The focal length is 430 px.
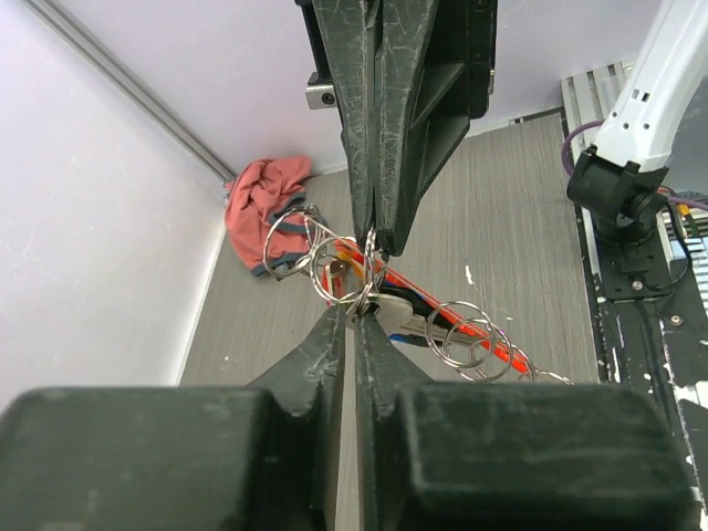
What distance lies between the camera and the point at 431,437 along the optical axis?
0.036 metres

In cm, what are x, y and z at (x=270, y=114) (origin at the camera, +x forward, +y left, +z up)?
(86.0, 16.7, 30.5)

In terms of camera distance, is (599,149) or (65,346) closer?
(599,149)

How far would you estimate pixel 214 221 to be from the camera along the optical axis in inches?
38.78

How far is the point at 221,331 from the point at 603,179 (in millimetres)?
673

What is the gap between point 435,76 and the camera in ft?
0.506

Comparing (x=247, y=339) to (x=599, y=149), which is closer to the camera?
(x=599, y=149)

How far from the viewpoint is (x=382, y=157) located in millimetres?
127

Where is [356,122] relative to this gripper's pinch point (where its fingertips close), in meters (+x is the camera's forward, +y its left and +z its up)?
(-0.021, -0.003, 0.060)

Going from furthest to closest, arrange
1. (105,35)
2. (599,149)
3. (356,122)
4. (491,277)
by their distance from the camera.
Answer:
1. (105,35)
2. (491,277)
3. (599,149)
4. (356,122)

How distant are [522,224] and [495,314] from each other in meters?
0.147

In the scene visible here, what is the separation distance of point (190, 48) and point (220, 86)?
0.084 m

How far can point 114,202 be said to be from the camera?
0.778 m

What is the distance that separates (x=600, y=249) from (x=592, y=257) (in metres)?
0.014

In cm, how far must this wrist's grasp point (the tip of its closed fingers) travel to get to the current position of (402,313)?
2.2

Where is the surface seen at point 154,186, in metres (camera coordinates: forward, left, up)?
(0.855, 0.396, 0.161)

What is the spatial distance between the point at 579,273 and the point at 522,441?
59.9 cm

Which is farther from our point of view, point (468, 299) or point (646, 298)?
point (468, 299)

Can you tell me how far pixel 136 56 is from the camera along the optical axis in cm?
77.7

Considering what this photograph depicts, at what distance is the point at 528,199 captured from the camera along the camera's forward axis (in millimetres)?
649

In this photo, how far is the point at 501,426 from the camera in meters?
0.032

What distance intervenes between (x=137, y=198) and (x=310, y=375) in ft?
2.789

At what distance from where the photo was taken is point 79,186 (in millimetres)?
724

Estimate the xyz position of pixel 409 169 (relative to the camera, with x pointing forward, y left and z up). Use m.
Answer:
(0.136, -0.018, 0.031)

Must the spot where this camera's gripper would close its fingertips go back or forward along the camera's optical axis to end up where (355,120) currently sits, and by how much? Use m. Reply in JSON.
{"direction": "back", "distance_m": 0.021}

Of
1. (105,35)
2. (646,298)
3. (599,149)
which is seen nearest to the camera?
(599,149)

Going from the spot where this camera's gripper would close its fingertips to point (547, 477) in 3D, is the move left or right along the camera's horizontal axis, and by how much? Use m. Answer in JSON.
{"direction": "right", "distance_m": 0.016}
